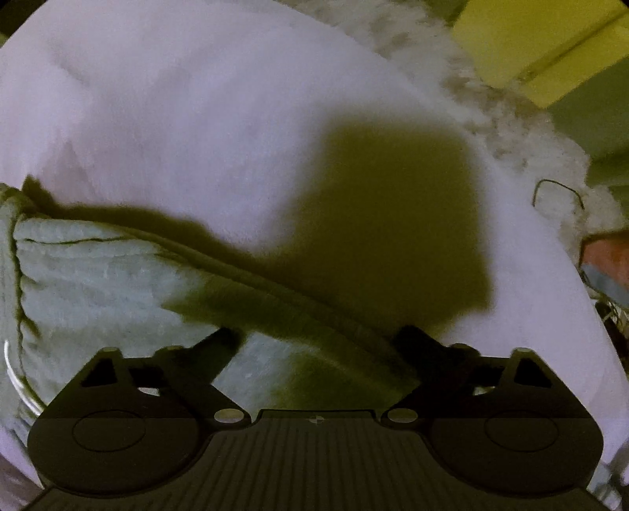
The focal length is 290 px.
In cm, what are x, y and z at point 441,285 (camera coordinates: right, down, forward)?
(7.0, 1.4, 15.7)

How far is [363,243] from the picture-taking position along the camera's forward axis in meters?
0.154

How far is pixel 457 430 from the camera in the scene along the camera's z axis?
52 mm

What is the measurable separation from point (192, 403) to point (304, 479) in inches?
1.47

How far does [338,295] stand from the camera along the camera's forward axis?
0.153 m

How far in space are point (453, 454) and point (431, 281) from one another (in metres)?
0.120

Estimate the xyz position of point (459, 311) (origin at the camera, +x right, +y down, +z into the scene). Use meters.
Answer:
(0.083, 0.030, 0.158)

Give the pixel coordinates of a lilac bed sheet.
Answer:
(197, 118)

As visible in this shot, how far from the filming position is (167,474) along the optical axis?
0.039 meters

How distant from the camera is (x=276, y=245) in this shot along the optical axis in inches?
5.91

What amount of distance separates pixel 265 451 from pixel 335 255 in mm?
113

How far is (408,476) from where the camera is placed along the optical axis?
0.138 ft

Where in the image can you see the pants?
(98, 283)

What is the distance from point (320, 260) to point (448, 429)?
11.0 cm

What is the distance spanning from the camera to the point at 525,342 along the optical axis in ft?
0.530

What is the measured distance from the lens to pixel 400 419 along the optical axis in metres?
0.059
